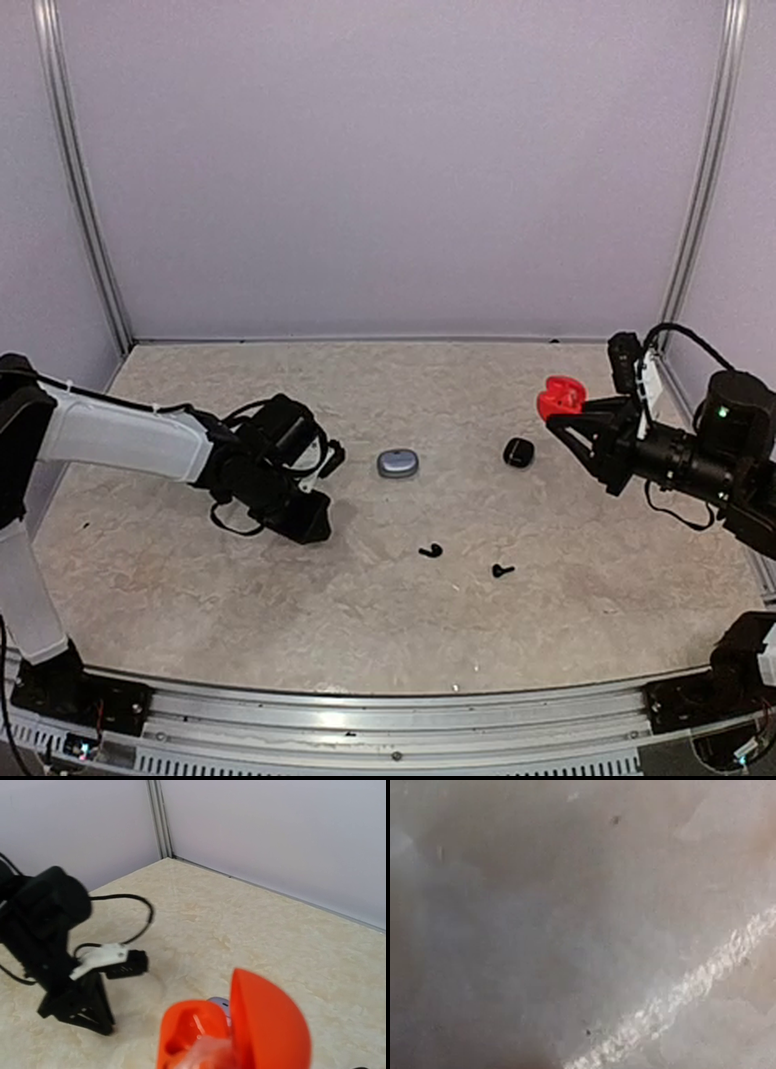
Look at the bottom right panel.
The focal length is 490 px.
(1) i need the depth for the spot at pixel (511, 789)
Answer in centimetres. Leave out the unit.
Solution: 9.3
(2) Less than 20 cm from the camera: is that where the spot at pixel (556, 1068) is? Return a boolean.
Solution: true
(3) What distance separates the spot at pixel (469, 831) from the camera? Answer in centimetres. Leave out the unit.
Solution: 9.2
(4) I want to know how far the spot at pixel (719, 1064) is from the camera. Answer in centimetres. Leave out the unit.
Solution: 11.7
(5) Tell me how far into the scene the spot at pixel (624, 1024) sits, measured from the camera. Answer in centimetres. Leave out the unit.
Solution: 10.7
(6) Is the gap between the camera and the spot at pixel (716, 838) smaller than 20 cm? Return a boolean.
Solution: true
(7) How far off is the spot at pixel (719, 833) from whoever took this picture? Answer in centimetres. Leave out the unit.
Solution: 10.9
